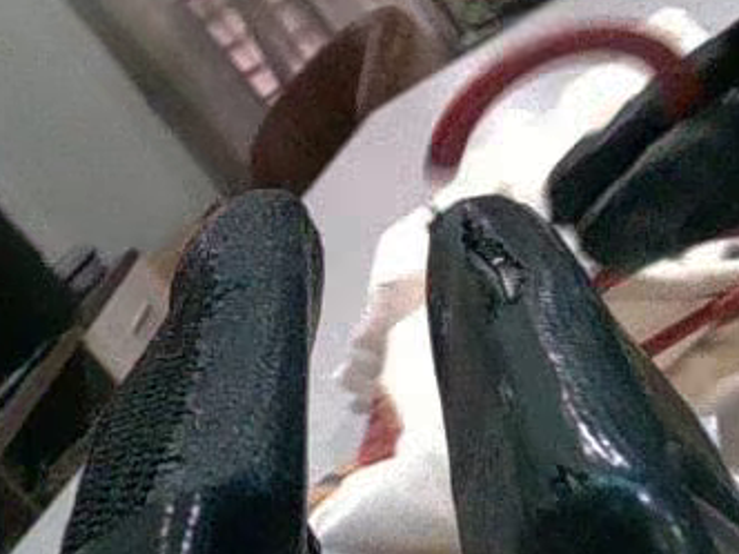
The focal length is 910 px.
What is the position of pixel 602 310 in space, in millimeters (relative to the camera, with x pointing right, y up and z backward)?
(19, -2, -76)

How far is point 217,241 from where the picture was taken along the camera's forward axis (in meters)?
0.080

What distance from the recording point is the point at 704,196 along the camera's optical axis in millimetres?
219

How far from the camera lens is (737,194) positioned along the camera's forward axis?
0.216m

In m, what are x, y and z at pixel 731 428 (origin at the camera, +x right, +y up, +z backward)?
(0.094, -0.038, -0.249)

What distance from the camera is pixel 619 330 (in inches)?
2.95

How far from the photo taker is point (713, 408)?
257 millimetres

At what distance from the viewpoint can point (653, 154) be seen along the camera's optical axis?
221 millimetres

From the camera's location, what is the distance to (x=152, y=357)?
72 millimetres

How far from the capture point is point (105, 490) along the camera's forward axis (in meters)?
0.061

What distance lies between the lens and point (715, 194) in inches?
8.58
